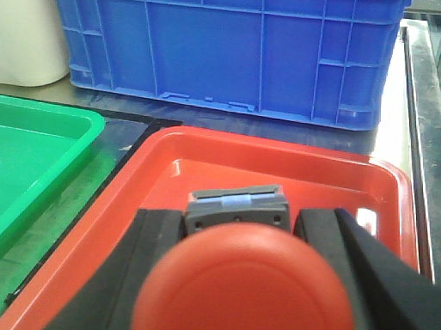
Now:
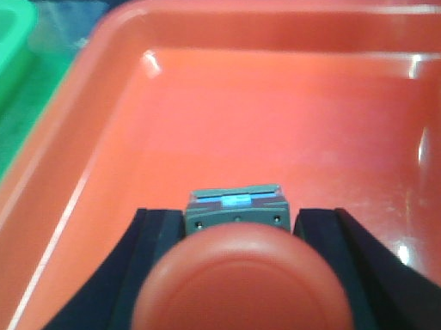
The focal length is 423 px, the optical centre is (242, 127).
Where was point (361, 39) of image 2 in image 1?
[314, 172]
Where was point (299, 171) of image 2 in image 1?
hidden
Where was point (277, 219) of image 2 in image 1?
moved
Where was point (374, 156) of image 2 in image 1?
hidden
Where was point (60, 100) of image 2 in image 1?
[120, 179]
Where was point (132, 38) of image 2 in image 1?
[168, 149]
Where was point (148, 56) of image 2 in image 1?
[175, 162]
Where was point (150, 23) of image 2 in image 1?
[181, 142]
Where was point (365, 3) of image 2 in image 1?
[318, 152]
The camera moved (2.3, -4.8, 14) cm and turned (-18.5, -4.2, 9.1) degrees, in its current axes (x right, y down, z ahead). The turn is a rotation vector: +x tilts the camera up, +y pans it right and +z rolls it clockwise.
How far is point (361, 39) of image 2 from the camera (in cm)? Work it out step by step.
Same point in image 1: (314, 172)
Lens distortion: small
With the camera's turn undone = (314, 172) rotated by (18.5, 4.2, -9.1) degrees = (344, 19)
Shift in y = 19 - 39 = -20 px
Pixels from centre = 19 - 127 = -108 px
Depth = (focal length * move down - pixels from centre * move ahead) / shift = (423 * (-4.8) - (-108) * 14) / (-20) = (-2030.4 - (-1512)) / (-20) = -518.4 / (-20) = 25.9 cm
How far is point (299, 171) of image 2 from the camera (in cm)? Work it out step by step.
Same point in image 1: hidden, so can't triangulate
Estimated depth: about 22.7 cm
